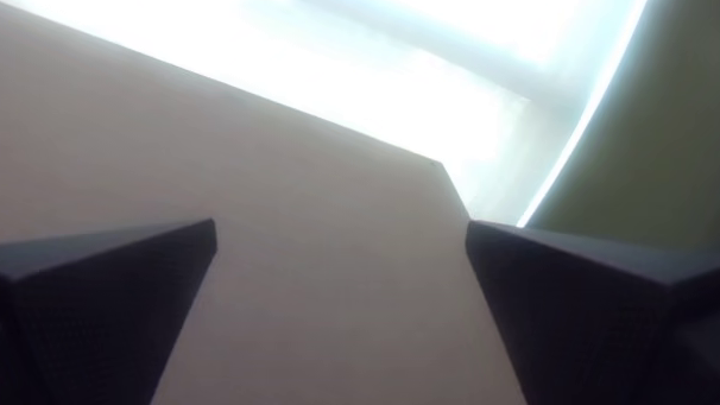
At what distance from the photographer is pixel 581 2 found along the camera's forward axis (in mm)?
591

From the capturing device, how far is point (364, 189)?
435mm

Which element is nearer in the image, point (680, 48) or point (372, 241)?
point (372, 241)

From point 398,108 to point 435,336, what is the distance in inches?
18.77

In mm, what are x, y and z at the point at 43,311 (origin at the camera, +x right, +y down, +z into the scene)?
(-44, 18, 44)

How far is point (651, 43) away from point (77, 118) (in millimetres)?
890

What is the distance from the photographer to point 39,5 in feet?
1.715

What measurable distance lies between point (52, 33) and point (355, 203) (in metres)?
0.463

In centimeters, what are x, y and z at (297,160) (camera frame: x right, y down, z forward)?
(-6.5, -4.3, 42.3)

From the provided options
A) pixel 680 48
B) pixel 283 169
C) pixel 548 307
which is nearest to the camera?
pixel 548 307

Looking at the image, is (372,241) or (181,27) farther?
(181,27)

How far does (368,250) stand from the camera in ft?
1.146

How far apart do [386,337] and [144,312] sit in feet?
0.717

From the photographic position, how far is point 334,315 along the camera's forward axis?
0.889ft

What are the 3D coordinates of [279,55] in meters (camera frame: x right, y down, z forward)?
(-0.131, -0.237, 0.624)

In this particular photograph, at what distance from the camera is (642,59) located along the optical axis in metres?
0.609

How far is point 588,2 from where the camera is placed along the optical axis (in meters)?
0.591

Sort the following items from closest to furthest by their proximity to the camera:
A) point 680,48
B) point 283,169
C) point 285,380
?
1. point 285,380
2. point 283,169
3. point 680,48

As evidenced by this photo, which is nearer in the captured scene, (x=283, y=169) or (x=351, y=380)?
(x=351, y=380)

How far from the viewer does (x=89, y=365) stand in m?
0.055

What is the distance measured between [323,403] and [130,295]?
0.172 m

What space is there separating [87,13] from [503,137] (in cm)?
80.6

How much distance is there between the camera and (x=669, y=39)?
21.60 inches
